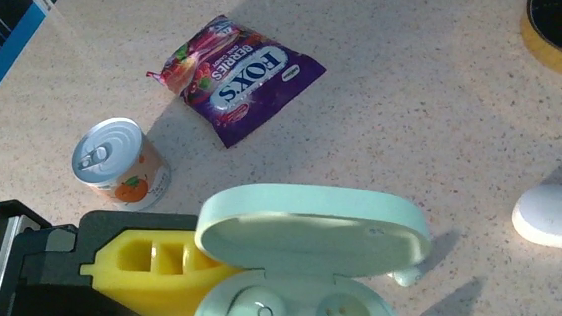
Which side of the white case at pixel x=543, y=213 would you tap to send it away from the middle of the picture, left or right?
1: right 2: left
2: left

In a horizontally flipped, selfie-style version of this photo, is the white case at pixel x=543, y=213 on the right or left?
1: left 2: right
1: left

